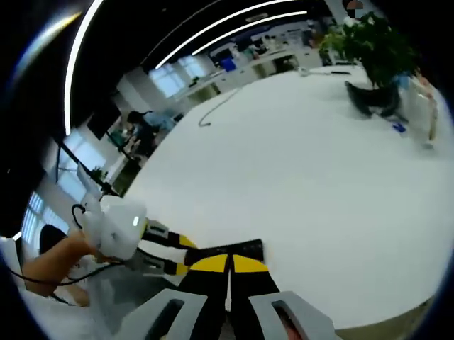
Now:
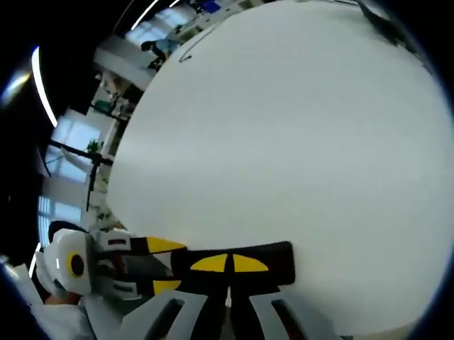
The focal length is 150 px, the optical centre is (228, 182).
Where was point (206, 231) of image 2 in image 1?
hidden
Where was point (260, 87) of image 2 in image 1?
[262, 172]
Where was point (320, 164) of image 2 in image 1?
[291, 224]
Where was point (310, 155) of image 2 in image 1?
[286, 219]
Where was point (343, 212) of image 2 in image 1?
[304, 249]
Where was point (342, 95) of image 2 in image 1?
[313, 180]
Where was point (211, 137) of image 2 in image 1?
[226, 202]
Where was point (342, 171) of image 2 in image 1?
[304, 227]
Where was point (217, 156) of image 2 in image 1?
[229, 216]
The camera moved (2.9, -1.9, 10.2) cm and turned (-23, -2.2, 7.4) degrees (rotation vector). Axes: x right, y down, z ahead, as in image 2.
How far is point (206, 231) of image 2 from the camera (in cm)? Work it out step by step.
Match in image 1: hidden, so can't triangulate
Depth by eye ≈ 16.7 cm
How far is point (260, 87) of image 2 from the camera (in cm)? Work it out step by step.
Match in image 1: (262, 172)
Lens distortion: too large to triangulate
Depth by eye ≈ 17.5 cm
